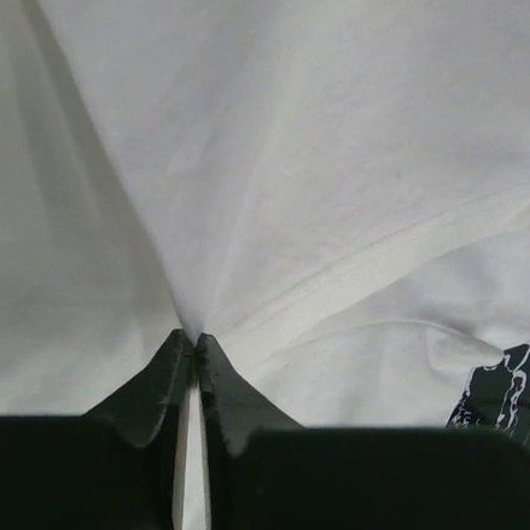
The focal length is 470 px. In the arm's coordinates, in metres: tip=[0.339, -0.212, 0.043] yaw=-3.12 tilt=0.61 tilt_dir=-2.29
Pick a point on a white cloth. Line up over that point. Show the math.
White cloth: at (274, 169)
Spot straight below the gripper: (162, 307)
Offset right in the image ≈ 0.042 m
Offset up in the image ≈ 0.047 m
Image right, in the arm's axes = (cos(yaw), sin(yaw)) = (cos(-3.12), sin(-3.12)) = (-1.000, -0.022)
Image up, in the arm's axes = (-sin(yaw), cos(yaw)) = (0.022, -1.000)
Move = offset right × image right + offset up × image up = 0.042 × (-1.000, -0.022) + 0.047 × (0.022, -1.000) = (-0.041, -0.048) m
Goal = tip + move = (0.339, -0.212) + (-0.041, -0.048) = (0.298, -0.260) m
Length of the move = √((-0.041)² + (-0.048)²) = 0.063 m
Lined up before the move (within 0.02 m)? 0.063 ≥ 0.02, so no
